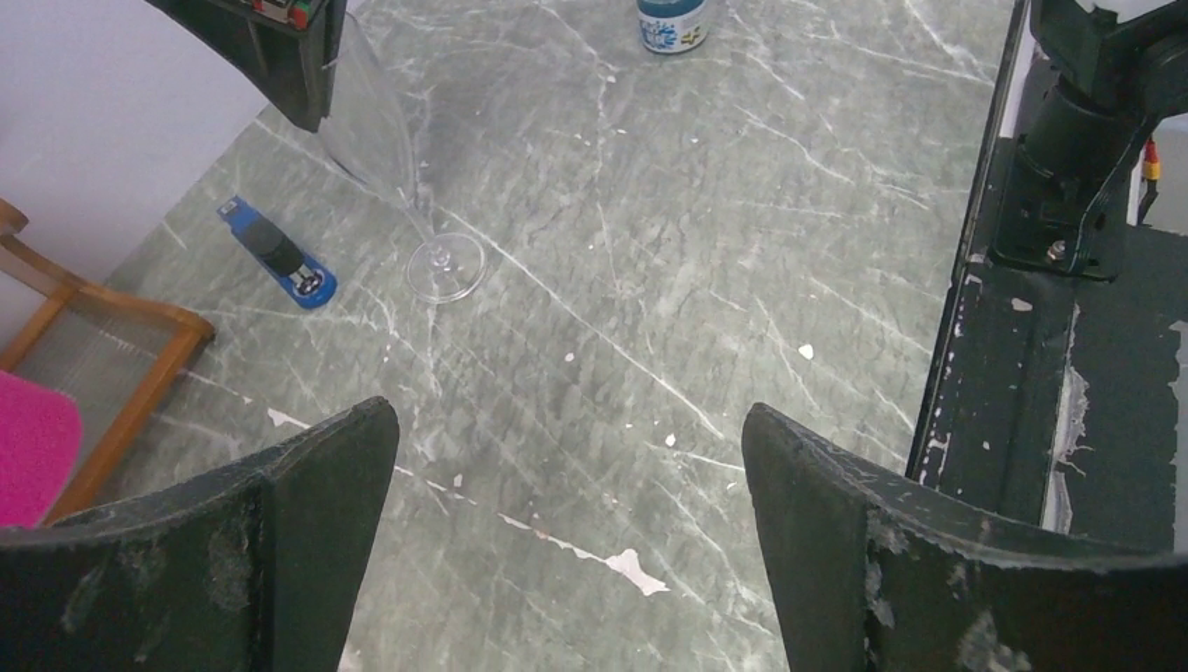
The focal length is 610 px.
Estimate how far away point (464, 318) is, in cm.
46.4
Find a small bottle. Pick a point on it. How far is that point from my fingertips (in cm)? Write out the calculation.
Where the fingertips would meet: pixel (567, 411), depth ≈ 14.9 cm
Small bottle: pixel (678, 35), depth ≈ 55.3 cm
Forward = object depth - fingertip depth = 55.3 - 14.9 = 40.4 cm
Right of the fingertips ≈ 8.5 cm
Down from the fingertips ≈ -29.7 cm
Distance = √(forward² + right² + down²) = √(40.4² + 8.5² + (-29.7)²) = 50.9 cm
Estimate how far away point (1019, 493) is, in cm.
32.4
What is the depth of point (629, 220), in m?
0.478
